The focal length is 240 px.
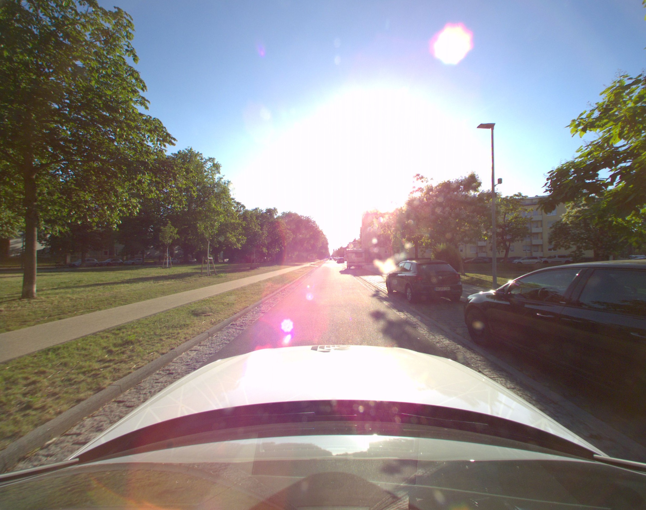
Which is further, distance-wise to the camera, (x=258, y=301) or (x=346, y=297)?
(x=346, y=297)

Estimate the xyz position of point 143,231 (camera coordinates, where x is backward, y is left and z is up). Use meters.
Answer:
(-37.42, 28.52, 3.43)

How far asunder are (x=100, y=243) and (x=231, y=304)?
115 ft

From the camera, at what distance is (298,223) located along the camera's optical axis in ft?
202

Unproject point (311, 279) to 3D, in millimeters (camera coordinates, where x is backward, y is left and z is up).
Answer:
(-18690, 1248, -1939)

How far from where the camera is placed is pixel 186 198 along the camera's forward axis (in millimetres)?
9125

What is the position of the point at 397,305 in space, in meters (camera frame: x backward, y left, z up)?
(-7.84, -2.27, -1.66)

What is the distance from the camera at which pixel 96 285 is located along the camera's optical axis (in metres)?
11.8

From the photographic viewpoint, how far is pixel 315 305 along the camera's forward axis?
7837 mm

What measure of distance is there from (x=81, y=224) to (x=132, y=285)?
320 cm

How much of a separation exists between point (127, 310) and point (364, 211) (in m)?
68.7

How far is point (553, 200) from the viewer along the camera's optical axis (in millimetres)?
7540

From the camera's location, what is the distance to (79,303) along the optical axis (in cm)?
694

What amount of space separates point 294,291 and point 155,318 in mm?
6481

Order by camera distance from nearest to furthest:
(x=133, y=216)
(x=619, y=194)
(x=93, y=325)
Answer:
(x=93, y=325), (x=619, y=194), (x=133, y=216)

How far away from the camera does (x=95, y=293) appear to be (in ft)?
28.1

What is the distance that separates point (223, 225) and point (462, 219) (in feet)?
136

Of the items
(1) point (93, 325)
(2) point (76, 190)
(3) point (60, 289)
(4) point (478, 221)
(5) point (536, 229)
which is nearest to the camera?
(1) point (93, 325)

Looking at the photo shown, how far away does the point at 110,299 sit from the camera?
7.69 m

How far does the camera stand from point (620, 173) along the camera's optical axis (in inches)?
243

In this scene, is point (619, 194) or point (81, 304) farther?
point (81, 304)

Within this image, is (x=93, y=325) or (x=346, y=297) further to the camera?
(x=346, y=297)

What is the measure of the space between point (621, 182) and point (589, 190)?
1077 mm
